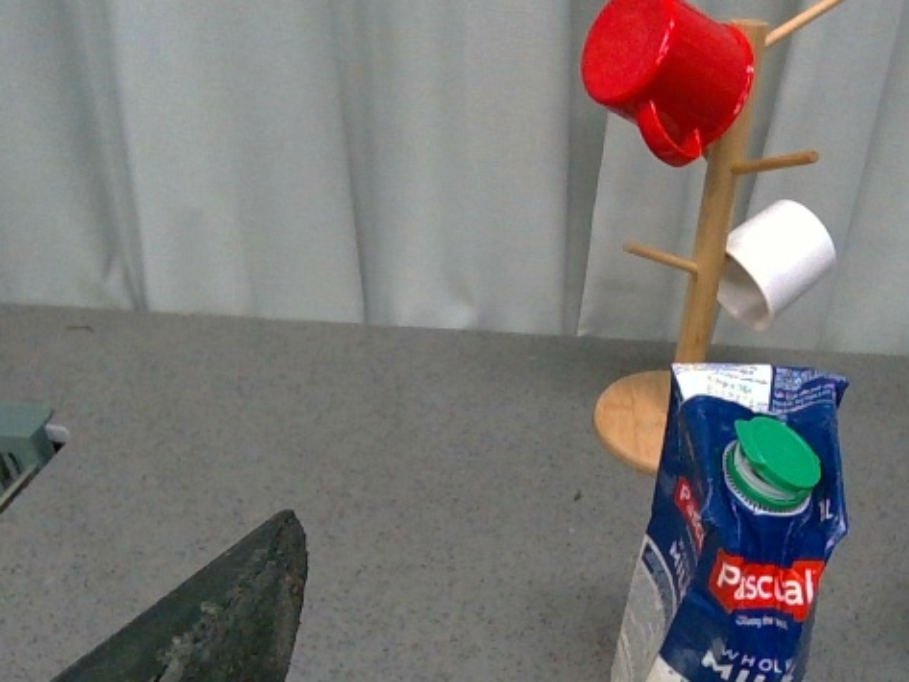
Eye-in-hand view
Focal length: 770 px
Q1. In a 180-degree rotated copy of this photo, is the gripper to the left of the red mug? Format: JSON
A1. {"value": "no"}

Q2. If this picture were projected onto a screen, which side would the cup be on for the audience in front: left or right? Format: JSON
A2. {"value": "right"}

